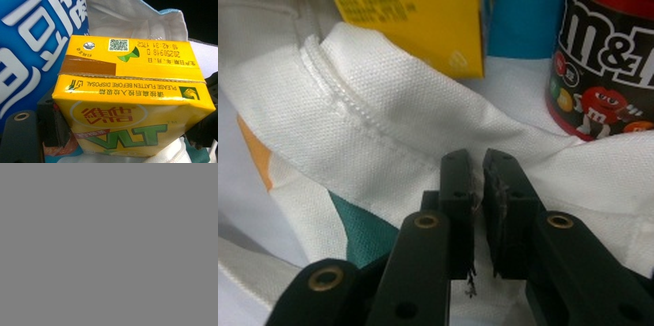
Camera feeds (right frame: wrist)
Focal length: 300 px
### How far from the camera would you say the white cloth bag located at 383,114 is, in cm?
I'd say 9.3 centimeters.

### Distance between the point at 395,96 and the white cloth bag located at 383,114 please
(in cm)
Somewhere around 0.7 centimeters.

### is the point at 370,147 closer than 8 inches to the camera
yes

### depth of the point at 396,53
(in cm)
Roughly 8.7 centimeters.

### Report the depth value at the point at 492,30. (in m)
It's about 0.151 meters away.

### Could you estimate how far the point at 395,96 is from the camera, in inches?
Around 3.6 inches.

